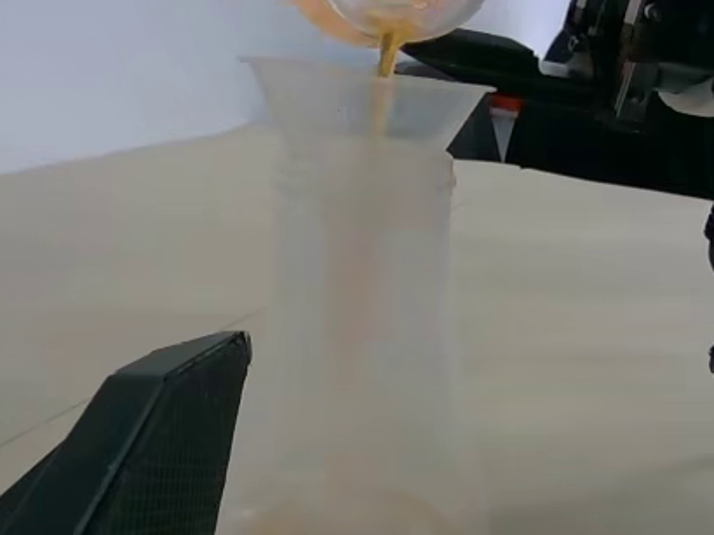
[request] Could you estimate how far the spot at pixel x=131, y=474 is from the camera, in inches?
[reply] 2.6
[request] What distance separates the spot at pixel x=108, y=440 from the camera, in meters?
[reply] 0.067
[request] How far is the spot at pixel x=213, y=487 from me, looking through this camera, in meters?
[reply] 0.088
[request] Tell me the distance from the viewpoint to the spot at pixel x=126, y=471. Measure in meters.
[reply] 0.065
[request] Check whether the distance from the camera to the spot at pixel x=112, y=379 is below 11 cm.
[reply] Yes
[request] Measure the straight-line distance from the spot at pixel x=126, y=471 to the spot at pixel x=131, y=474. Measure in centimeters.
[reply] 0.1
